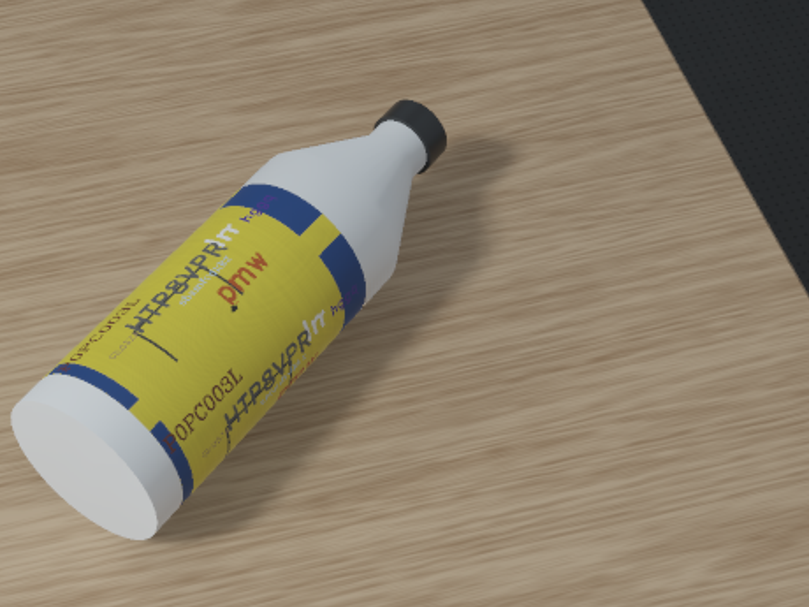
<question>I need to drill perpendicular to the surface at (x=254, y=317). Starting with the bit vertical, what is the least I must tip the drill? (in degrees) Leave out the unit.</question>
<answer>40</answer>
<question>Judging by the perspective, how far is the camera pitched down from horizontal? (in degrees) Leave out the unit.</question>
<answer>49</answer>
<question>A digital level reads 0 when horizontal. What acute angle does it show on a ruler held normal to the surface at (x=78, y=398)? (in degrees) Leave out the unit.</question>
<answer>86</answer>
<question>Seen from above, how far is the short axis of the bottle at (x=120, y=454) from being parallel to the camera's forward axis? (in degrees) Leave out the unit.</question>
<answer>56</answer>
